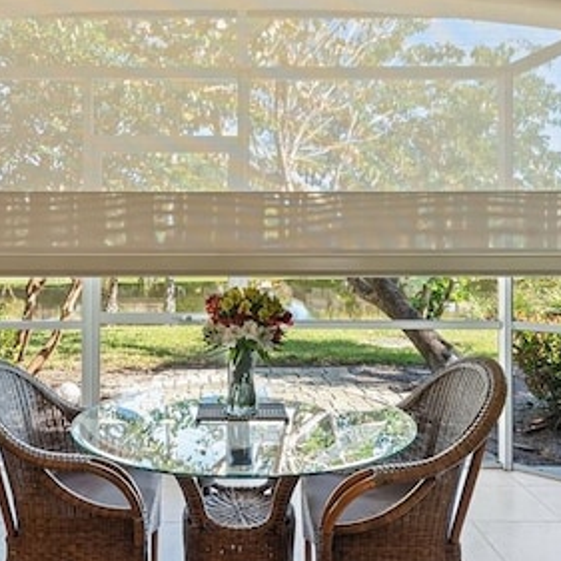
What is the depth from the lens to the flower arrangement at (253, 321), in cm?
219.5
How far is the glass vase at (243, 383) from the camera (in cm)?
225.6
